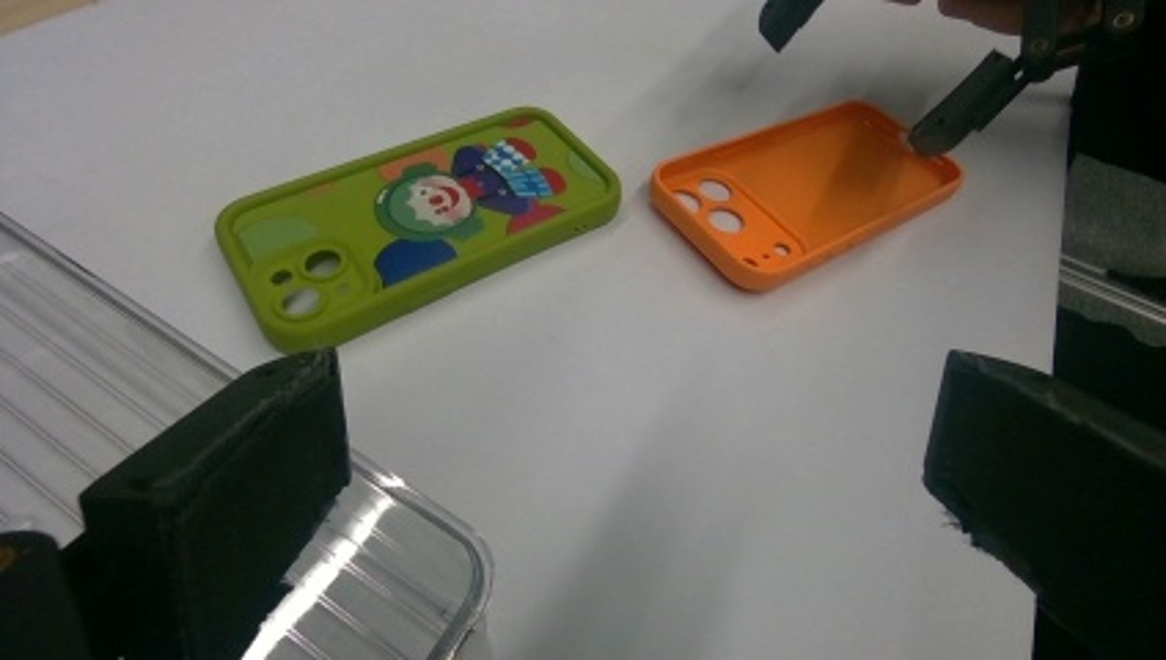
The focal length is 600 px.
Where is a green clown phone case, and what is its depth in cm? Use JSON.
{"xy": [369, 237], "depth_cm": 22.6}
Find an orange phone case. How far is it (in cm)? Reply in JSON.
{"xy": [790, 191], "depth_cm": 28.1}
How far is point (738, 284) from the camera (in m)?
0.241
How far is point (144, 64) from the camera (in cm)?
29.6
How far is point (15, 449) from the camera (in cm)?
17.5
